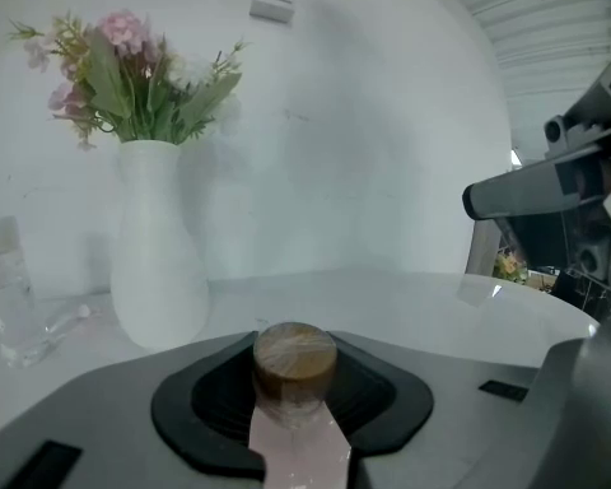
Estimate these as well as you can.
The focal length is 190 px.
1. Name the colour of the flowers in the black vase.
The vase is white; its flowers are mostly pink.
2. Which one is less deep in the scene, point (350, 159) or the vase located at (152, 260)?
the vase located at (152, 260)
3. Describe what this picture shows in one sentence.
A wide-angle view from a gripper shows a white vase of mostly pink flowers on a white surface against a pale wall, with a brown-topped, clear-wrapped object in the foreground by the gripper.
4. What's the distance to point (169, 304) from the camera position?
15.4 centimeters
5. Tell me the distance between the vase located at (152, 260) and point (208, 213).
17.8 centimeters
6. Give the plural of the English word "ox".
Oxen
7. which is nearer, point (344, 96) or point (208, 213)
point (208, 213)
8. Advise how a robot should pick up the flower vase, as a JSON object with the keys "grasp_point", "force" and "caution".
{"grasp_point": "the narrower neck, below the flowers", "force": "gentle but firm", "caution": "keep it upright and avoid crushing the blooms"}
